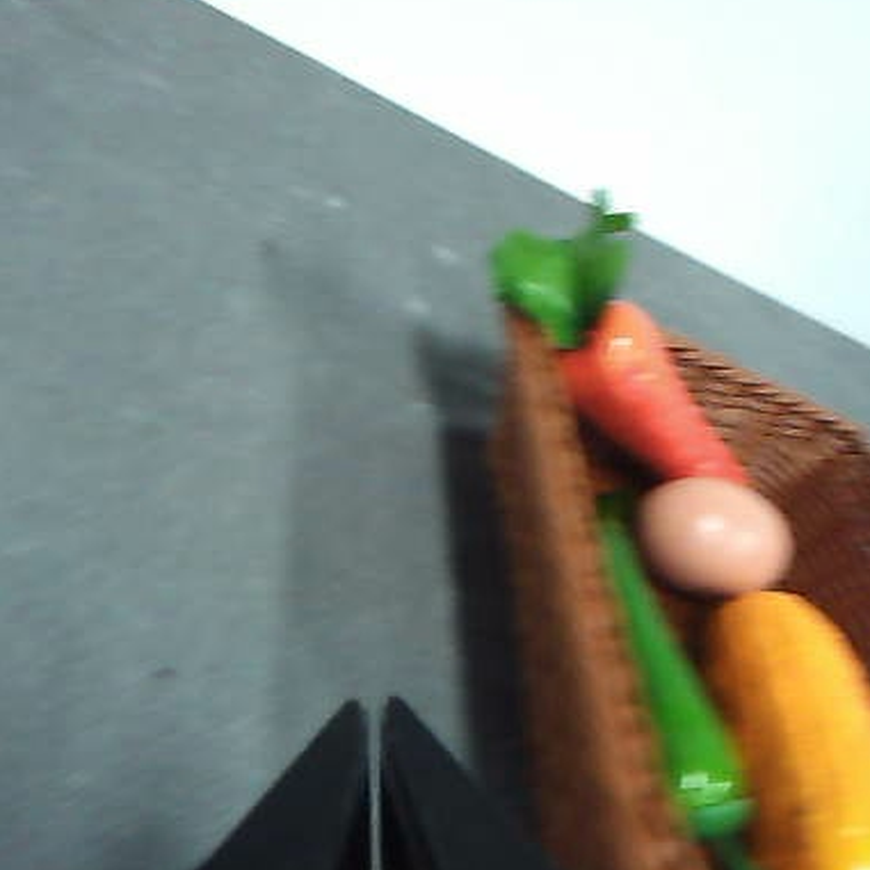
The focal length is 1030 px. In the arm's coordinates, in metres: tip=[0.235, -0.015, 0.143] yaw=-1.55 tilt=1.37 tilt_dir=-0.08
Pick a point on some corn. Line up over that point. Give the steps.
Corn: pixel (827, 779)
Spot straight below the gripper: below the picture
Error right in the picture: about 0.166 m
Error up in the picture: about 0.103 m
Picture right, in the arm's axes = (cos(yaw), sin(yaw)) = (cos(-1.55), sin(-1.55)) = (0.021, -1.000)
Picture up, in the arm's axes = (-sin(yaw), cos(yaw)) = (1.000, 0.021)
Move = error right * picture right + error up * picture up = 0.166 * (0.021, -1.000) + 0.103 * (1.000, 0.021) = (0.106, -0.164) m
New position = tip + move = (0.235, -0.015) + (0.106, -0.164) = (0.341, -0.179) m
Length of the move = sqrt(0.106^2 + (-0.164)^2) = 0.195 m
Lined up before moving (within 0.02 m)? 0.195 >= 0.02, so no
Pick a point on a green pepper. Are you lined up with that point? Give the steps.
Green pepper: pixel (667, 672)
Spot straight below the gripper: below the picture
Error right in the picture: about 0.129 m
Error up in the picture: about 0.133 m
Picture right, in the arm's axes = (cos(yaw), sin(yaw)) = (cos(-1.55), sin(-1.55)) = (0.021, -1.000)
Picture up, in the arm's axes = (-sin(yaw), cos(yaw)) = (1.000, 0.021)
Move = error right * picture right + error up * picture up = 0.129 * (0.021, -1.000) + 0.133 * (1.000, 0.021) = (0.136, -0.126) m
New position = tip + move = (0.235, -0.015) + (0.136, -0.126) = (0.371, -0.141) m
Length of the move = sqrt(0.136^2 + (-0.126)^2) = 0.185 m
Lined up (within 0.02 m)? 0.185 >= 0.02, so no
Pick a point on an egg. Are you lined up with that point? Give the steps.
Egg: pixel (715, 535)
Spot straight below the gripper: below the picture
Error right in the picture: about 0.166 m
Error up in the picture: about 0.213 m
Picture right, in the arm's axes = (cos(yaw), sin(yaw)) = (cos(-1.55), sin(-1.55)) = (0.021, -1.000)
Picture up, in the arm's axes = (-sin(yaw), cos(yaw)) = (1.000, 0.021)
Move = error right * picture right + error up * picture up = 0.166 * (0.021, -1.000) + 0.213 * (1.000, 0.021) = (0.216, -0.162) m
New position = tip + move = (0.235, -0.015) + (0.216, -0.162) = (0.451, -0.177) m
Length of the move = sqrt(0.216^2 + (-0.162)^2) = 0.270 m
Lined up (within 0.02 m)? 0.270 >= 0.02, so no
